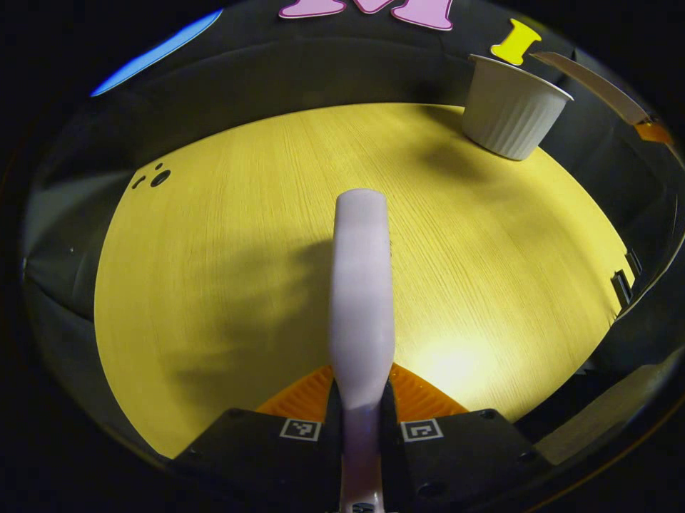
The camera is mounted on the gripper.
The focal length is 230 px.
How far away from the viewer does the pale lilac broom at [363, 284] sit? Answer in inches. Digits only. 4.5
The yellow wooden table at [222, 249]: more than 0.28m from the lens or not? No
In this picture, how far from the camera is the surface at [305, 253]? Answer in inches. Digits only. 8.6
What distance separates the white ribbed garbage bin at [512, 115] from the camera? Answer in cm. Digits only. 21.0
